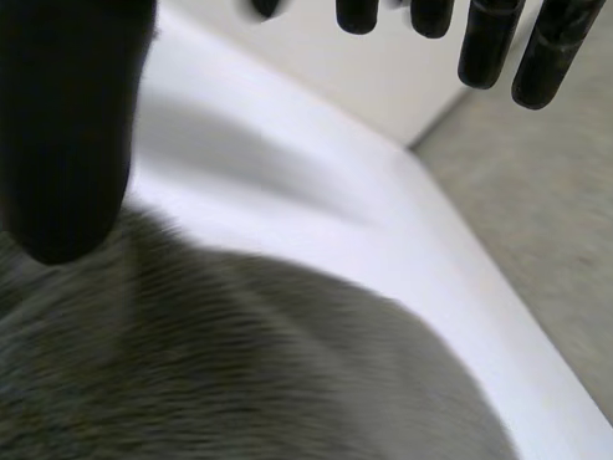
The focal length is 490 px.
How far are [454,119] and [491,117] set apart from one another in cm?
7.3

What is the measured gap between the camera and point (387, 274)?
419mm

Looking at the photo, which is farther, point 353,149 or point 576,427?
point 353,149

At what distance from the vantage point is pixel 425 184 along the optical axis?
2.526 ft

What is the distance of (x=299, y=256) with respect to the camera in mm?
341

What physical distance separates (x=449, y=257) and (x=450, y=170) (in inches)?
11.13

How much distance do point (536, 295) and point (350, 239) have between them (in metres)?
0.372

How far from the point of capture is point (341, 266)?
37.3 centimetres

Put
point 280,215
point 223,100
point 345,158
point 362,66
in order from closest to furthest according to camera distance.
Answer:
point 280,215 → point 223,100 → point 345,158 → point 362,66

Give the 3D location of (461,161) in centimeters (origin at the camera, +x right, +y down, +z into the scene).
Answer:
(26.0, -11.5, 80.0)

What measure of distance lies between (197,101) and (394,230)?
0.235 m

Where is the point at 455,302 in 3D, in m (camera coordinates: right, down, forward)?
(0.149, 0.072, 0.484)

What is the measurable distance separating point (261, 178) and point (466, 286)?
0.286 m

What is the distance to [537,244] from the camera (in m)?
0.669

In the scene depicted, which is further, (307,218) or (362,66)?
(362,66)

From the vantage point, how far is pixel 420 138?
869 millimetres

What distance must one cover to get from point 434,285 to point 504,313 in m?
0.149

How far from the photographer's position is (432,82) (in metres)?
0.785

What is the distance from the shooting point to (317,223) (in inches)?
15.82

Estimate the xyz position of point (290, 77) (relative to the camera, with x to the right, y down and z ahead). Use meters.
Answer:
(-0.022, -0.217, 0.691)

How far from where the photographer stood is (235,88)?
0.507m

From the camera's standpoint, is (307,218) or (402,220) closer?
(307,218)

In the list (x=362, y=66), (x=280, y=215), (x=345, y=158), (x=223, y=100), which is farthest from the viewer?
(x=362, y=66)
